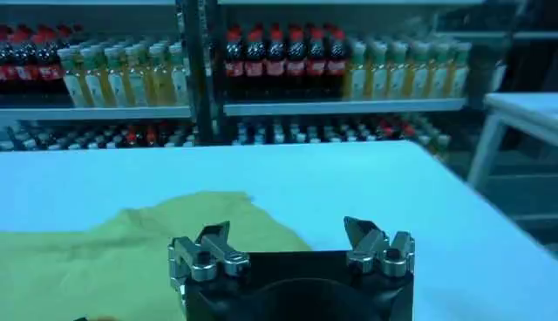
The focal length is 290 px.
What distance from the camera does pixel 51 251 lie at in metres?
0.30

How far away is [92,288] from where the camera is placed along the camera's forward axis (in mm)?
258

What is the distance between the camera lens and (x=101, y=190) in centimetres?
40.6

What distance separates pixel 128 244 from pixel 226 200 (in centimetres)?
12.3

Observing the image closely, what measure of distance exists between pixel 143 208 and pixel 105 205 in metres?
0.06

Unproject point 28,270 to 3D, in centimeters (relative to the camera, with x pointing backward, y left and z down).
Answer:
(-27.6, 24.5, 10.1)

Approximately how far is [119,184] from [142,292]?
0.21 metres

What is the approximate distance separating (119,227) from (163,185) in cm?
10.8

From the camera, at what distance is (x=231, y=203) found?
376mm

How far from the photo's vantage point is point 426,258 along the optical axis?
0.31m

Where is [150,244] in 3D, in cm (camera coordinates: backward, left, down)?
(-30.4, 14.0, 8.3)

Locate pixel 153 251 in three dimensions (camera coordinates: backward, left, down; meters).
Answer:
(-0.296, 0.133, 0.088)

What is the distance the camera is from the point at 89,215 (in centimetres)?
36.0

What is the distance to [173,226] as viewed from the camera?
0.33m

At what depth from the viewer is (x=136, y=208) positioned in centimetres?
36.0

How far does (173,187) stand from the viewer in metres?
0.42

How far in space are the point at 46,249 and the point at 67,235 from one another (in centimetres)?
2.2
